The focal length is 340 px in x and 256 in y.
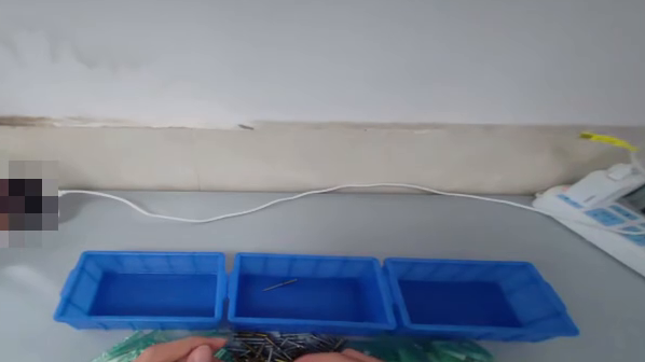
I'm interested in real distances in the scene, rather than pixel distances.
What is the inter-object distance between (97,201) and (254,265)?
23.5 cm

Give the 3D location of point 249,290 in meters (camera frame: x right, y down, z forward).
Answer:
(-0.074, 0.151, 0.331)

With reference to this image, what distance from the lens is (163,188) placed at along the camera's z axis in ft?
1.470

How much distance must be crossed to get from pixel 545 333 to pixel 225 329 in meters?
0.290

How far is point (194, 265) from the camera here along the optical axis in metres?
0.321

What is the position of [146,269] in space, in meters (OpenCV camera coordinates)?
(-0.185, 0.121, 0.316)

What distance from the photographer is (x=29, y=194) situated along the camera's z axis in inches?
13.73

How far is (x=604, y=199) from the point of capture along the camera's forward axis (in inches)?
20.39

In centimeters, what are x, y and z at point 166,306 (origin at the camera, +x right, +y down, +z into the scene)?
(-16.2, 17.2, 30.7)

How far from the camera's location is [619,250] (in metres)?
0.476

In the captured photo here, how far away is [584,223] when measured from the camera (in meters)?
0.508

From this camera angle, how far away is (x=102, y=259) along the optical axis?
0.294 meters

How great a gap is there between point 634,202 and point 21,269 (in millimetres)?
841

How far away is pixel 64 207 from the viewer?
36.7cm

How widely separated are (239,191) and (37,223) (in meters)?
0.265

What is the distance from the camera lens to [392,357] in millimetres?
281

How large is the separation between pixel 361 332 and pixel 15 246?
0.409 metres
